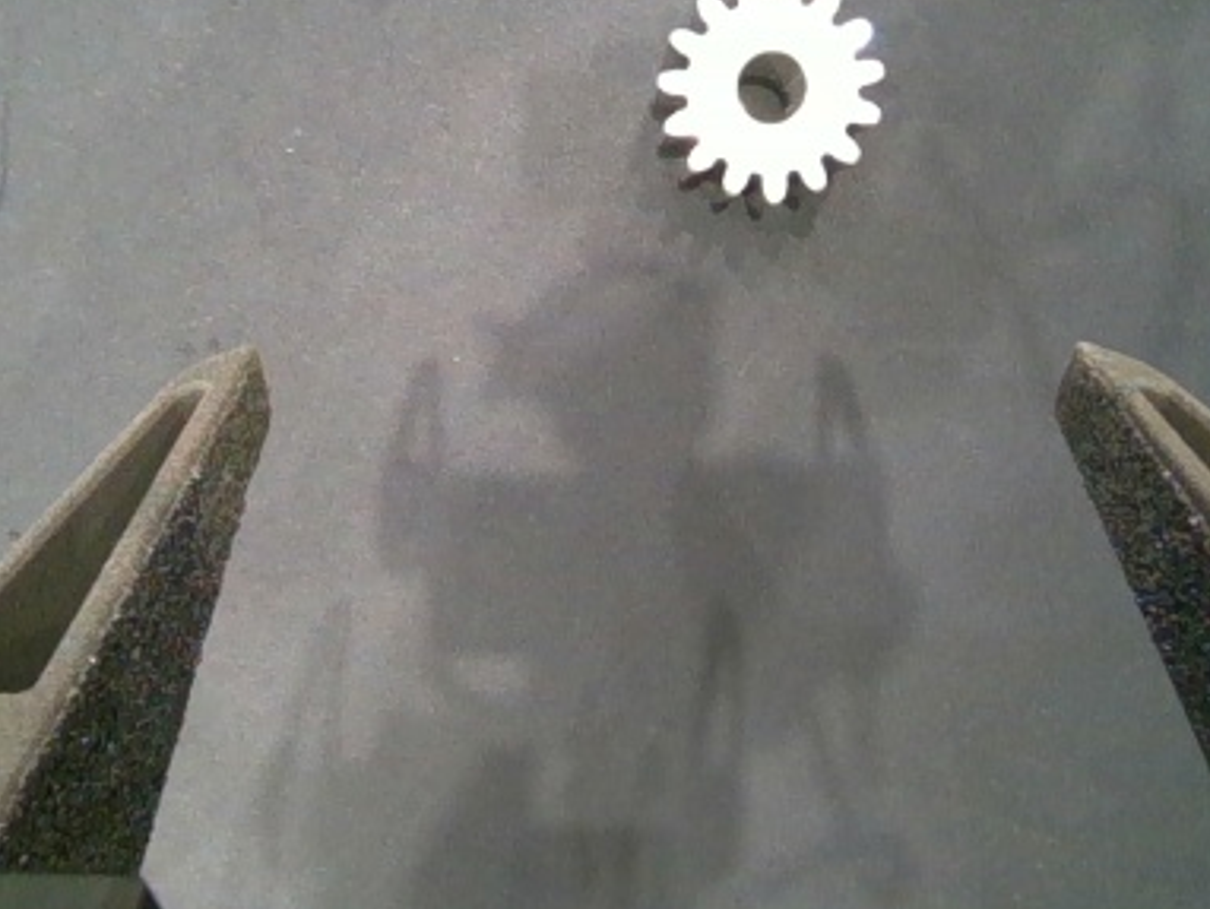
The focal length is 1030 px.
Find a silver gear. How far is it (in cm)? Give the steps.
Location: (783, 26)
Edge pixels: (697, 6), (837, 161)
Size in pixels = √((837 - 697)² + (161 - 6)²) = 209 px
Real size ≈ 4.6 cm
Depth = focal length · real size / size in pixels = 1030 · 4.6 / 209 = 22.7 cm
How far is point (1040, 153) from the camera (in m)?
0.257
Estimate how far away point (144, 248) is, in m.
0.267
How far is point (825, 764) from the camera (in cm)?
28.0
